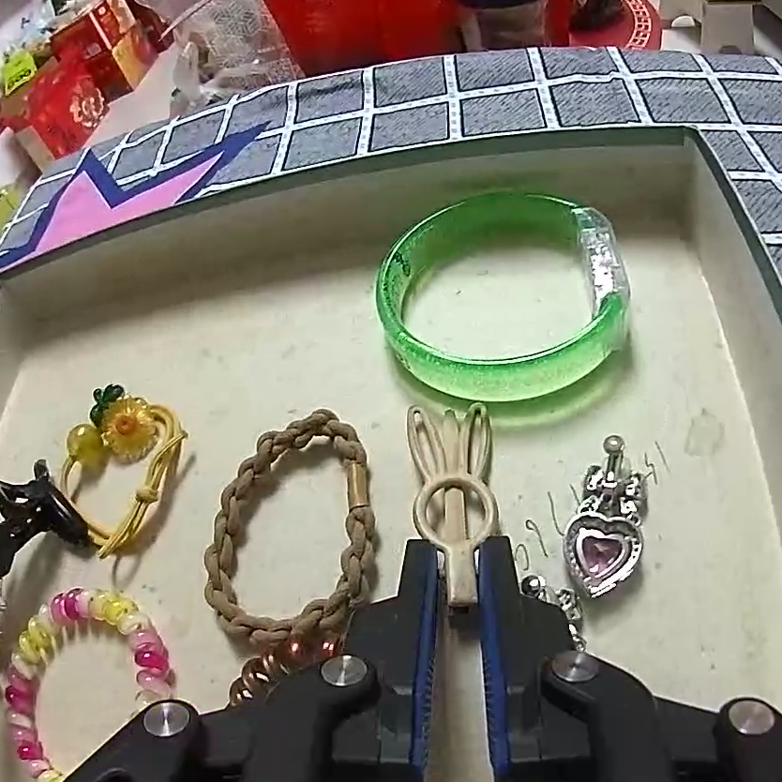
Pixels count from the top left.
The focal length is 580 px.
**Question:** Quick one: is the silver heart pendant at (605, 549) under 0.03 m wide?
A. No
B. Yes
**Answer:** B

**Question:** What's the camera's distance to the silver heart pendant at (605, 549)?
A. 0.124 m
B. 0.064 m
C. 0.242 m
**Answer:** A

